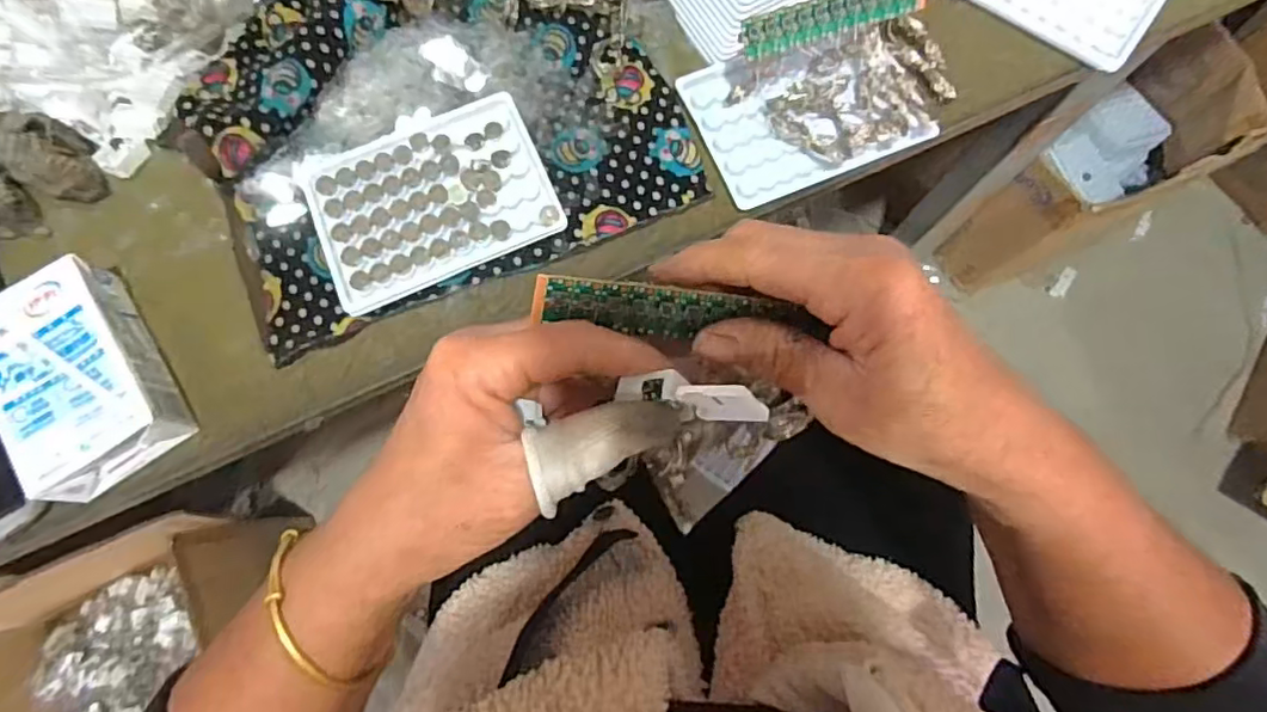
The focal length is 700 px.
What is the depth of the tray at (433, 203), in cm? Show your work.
Edges: (321, 246), (538, 151)
True size ≈ 13.6 cm
Size in pixels = √((538 - 321)² + (246 - 151)²) = 237 px
Distance = focal length · true size / size in pixels = 700 · 13.6 / 237 = 40.2 cm
